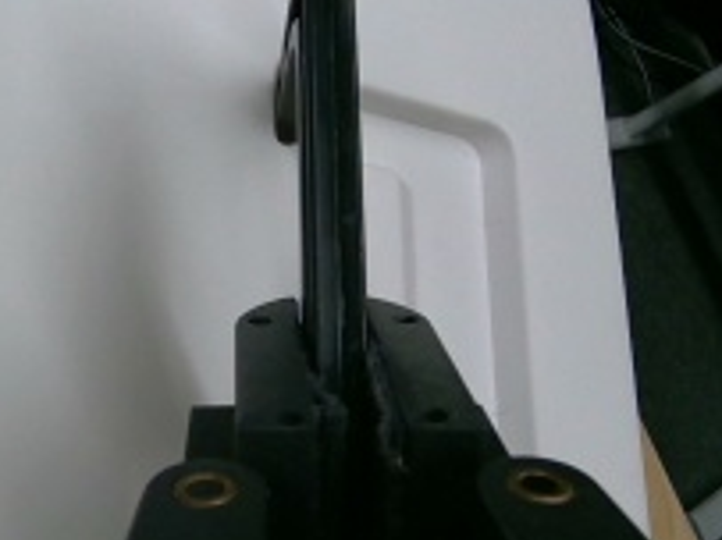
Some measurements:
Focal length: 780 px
Can you tell how much farther the camera is from the point at column 698, row 207 than from the point at column 460, row 438?
[A] 10.5 ft
[B] 5.7 ft
Answer: [B]
Please tell me the depth of the point at column 716, row 335 as seen from the camera.
[A] 5.5 ft
[B] 9.0 ft
Answer: [A]
closest to cam between the point at column 510, row 506 and the point at column 652, row 200?
[A] the point at column 510, row 506
[B] the point at column 652, row 200
Answer: [A]
Kindly provide the distance between the point at column 698, row 207 and the point at column 652, row 200.
[A] 0.5 ft
[B] 0.3 ft
Answer: [A]
Let me know whether the point at column 339, row 339 is farther from the camera than 0.57 ft.
[A] Yes
[B] No
Answer: [B]
From where this photo was taken, how far away is the point at column 620, row 133?
[A] 5.4 ft
[B] 3.0 ft
[C] 9.8 ft
Answer: [A]
